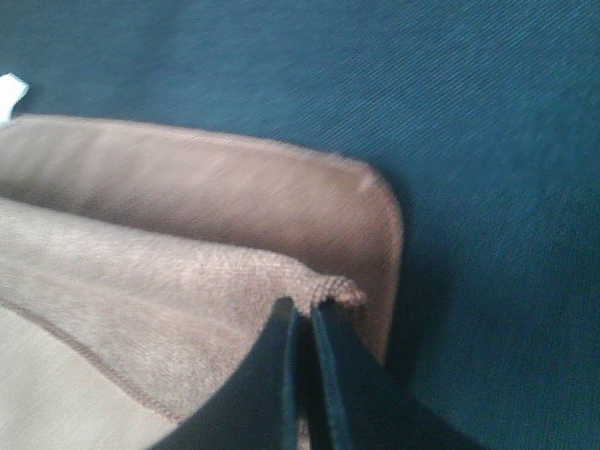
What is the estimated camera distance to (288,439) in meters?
0.064

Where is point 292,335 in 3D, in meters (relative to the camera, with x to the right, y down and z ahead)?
(-0.002, 0.022, 0.097)

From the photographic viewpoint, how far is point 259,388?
0.256ft

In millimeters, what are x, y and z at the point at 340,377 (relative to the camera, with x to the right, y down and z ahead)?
(7, 26, 81)

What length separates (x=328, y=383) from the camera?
80mm

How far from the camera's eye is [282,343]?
9.2 centimetres

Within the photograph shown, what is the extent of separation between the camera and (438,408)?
0.166m

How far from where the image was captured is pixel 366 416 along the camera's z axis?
0.069 m

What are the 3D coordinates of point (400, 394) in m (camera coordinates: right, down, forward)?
(0.016, 0.027, 0.076)

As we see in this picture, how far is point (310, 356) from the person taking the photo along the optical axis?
104 millimetres

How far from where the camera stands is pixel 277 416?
0.070 metres

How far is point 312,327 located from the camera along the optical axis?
4.01 inches
